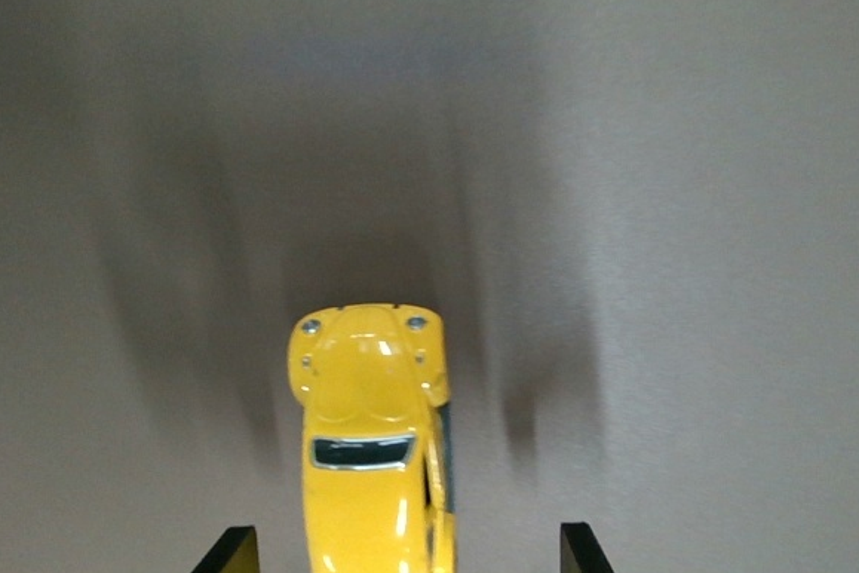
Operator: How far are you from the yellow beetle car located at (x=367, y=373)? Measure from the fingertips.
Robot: Approx. 5 cm
